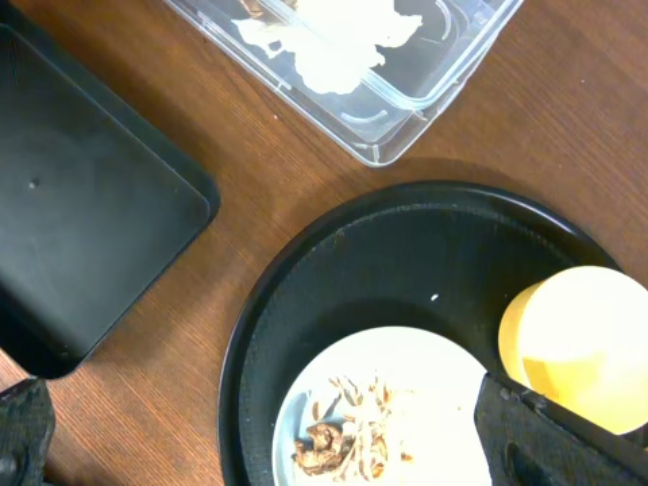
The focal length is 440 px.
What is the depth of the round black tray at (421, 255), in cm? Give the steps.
Physical span ≈ 31.0 cm
Opposite edges: (220, 388), (560, 219)
Span in pixels = √((560 − 220)² + (388 − 219)²) = 380 px
Depth = focal length × physical span / span in pixels = 440 × 31.0 / 380 = 35.9 cm
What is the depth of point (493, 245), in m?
0.37
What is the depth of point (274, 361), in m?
0.35
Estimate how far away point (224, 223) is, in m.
0.36
